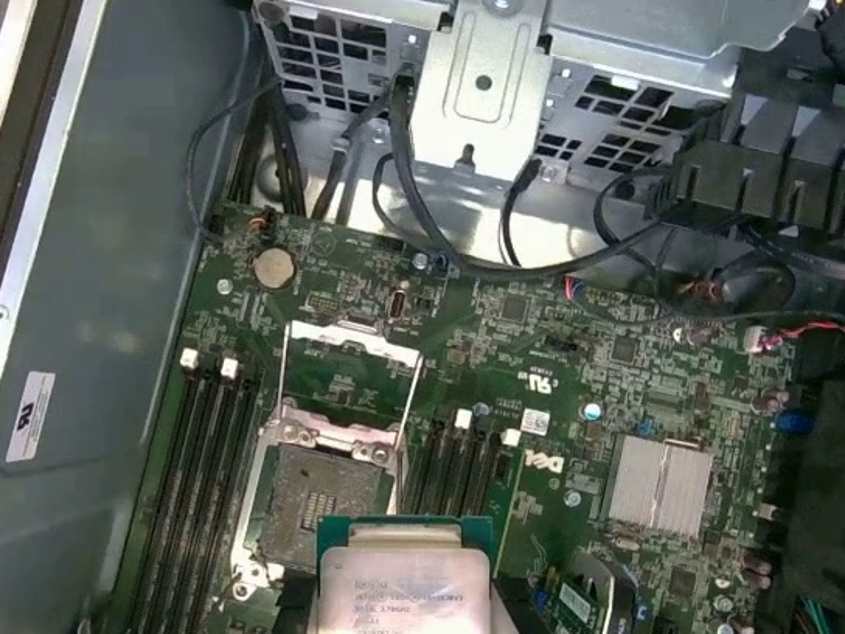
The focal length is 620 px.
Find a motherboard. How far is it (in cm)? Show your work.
Location: (353, 378)
Endpoints: (157, 421), (758, 545)
Size in pixels = √((758 - 157)² + (545 - 421)²) = 614 px
Physical size ≈ 30.6 cm
Depth = focal length × physical size / size in pixels = 620 × 30.6 / 614 = 30.9 cm
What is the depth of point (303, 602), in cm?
13.9
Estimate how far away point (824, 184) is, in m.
0.239
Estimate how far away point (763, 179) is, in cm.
23.9
